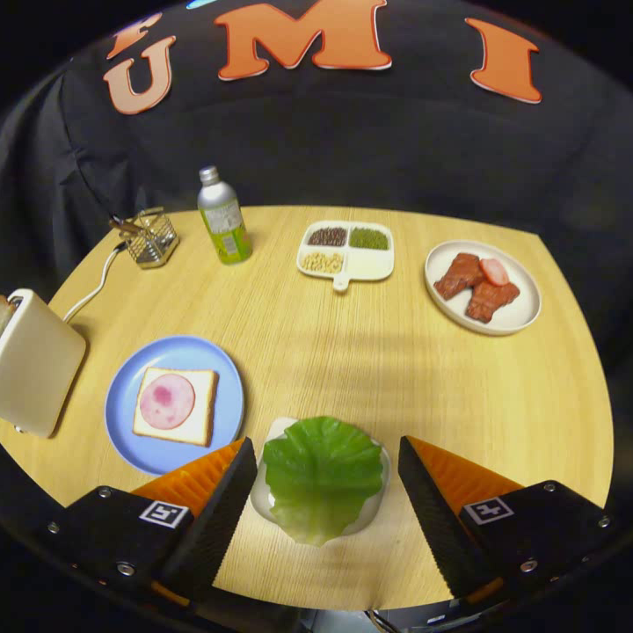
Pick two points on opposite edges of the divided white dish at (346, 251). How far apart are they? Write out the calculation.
Actual span: about 16.3 cm
Opposite edges: (297, 255), (394, 255)
Span in pixels = 394 - 297 = 97 px
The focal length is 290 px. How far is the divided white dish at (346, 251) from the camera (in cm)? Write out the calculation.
Distance from the camera = focal length * actual span / span in pixels = 290 * 16.3 / 97 = 48.7 cm
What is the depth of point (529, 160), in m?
0.354
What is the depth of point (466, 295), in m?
0.401
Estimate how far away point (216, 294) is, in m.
0.448
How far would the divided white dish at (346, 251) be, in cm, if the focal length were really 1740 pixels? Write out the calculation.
Distance from the camera = focal length * actual span / span in pixels = 1740 * 16.3 / 97 = 292.4 cm
